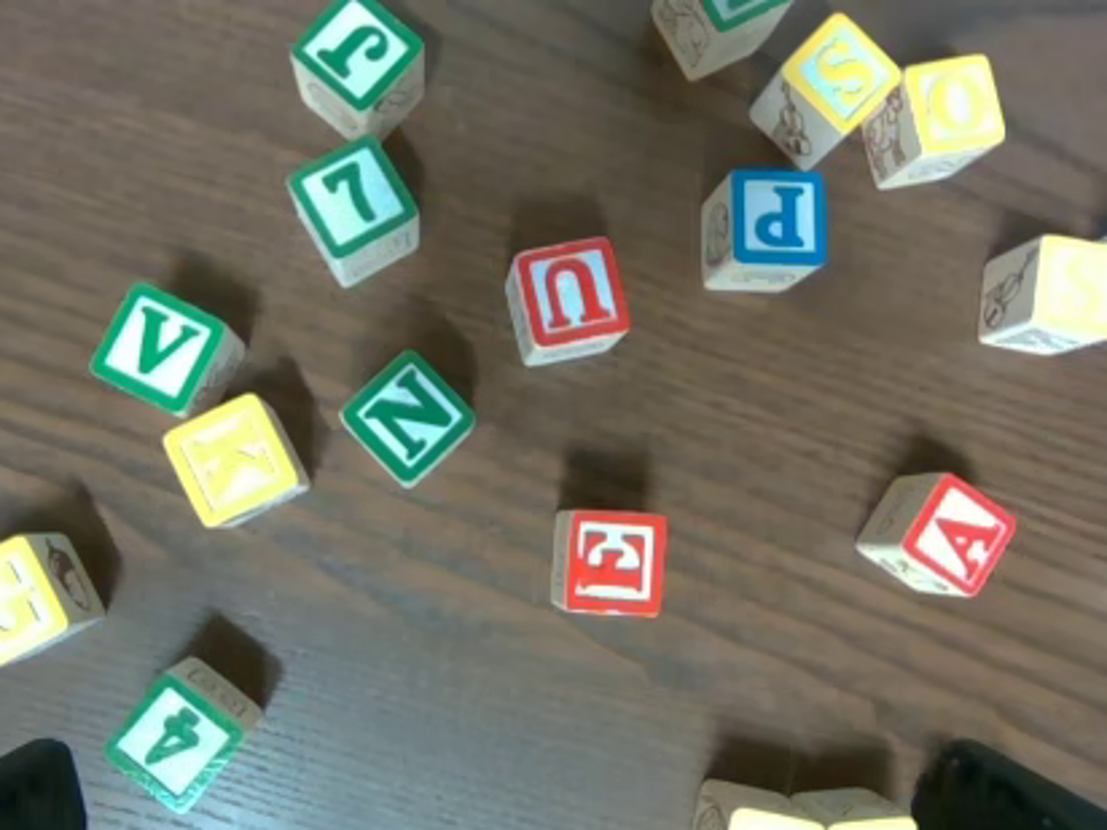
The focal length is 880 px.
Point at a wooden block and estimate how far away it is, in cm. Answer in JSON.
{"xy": [356, 202], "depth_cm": 25.8}
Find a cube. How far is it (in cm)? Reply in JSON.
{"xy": [194, 721], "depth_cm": 24.7}
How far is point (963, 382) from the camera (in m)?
0.303
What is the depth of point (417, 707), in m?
0.282
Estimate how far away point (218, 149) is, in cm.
28.6
